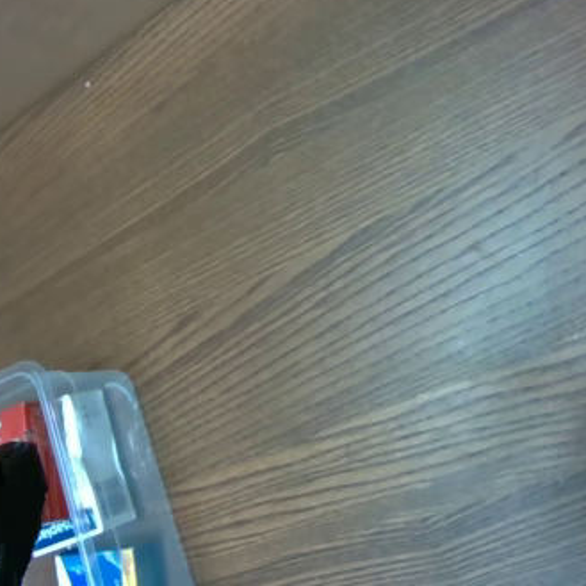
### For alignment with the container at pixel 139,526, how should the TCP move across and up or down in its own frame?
left 12.4 centimeters; down 27.4 centimeters

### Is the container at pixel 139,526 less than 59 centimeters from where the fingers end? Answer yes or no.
yes

